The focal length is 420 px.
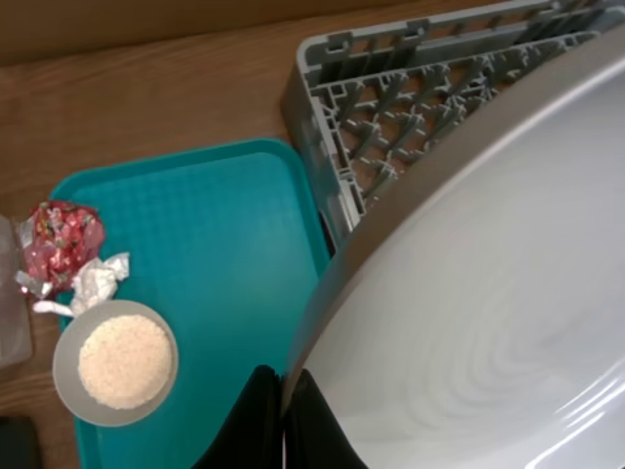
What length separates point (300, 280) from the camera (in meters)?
0.497

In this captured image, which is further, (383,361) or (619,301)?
(619,301)

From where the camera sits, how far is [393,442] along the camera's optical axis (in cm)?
13.8

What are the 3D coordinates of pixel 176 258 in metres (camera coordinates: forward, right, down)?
(0.477, -0.157, 0.028)

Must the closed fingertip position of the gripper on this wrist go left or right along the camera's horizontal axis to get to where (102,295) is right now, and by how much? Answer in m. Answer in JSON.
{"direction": "left", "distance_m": 0.210}

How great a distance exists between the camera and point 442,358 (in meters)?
0.128

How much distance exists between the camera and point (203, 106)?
529 mm

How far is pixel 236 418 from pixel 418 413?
8.7 centimetres

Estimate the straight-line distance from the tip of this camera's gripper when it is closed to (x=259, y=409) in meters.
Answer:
0.025

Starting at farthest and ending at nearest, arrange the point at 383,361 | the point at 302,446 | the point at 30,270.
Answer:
the point at 30,270
the point at 383,361
the point at 302,446

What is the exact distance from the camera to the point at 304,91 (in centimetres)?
45.2

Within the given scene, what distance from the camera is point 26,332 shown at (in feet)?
1.376

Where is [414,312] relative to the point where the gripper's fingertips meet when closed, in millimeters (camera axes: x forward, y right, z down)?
(17, 35, -14)

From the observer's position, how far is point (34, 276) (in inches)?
16.20

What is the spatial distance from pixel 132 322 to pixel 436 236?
420mm

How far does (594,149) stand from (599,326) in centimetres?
8.5

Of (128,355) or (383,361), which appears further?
(128,355)

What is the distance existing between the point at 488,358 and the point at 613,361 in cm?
6.1

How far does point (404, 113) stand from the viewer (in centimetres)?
54.1

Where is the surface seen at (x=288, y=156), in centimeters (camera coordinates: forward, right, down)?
(52.2, -3.1, -9.5)

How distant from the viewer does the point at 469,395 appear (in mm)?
145

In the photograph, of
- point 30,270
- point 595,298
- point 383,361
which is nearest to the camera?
point 383,361

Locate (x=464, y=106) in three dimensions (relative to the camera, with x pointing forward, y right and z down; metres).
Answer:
(0.570, 0.198, -0.168)

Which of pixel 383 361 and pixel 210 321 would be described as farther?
pixel 210 321

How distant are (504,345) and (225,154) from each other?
42.7cm

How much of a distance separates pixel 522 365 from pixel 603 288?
0.118 feet

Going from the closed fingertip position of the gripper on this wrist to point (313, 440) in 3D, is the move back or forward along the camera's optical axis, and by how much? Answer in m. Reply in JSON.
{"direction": "back", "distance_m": 0.033}
